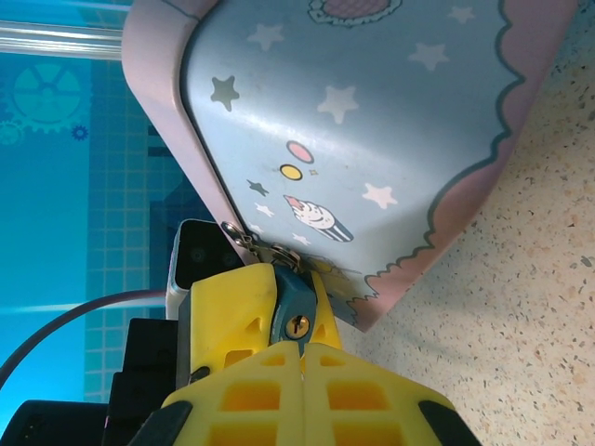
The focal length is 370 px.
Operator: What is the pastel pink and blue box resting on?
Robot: It is resting on a pale speckled surface.
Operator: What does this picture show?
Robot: A yellow gripper is closed around a small dark teal object with a brass-coloured keyhole, beside a pastel box decorated with stars, on a speckled surface.
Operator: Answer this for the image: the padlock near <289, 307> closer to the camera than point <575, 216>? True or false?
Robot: true
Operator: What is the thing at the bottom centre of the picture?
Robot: It is the yellow fingers of a gripper.
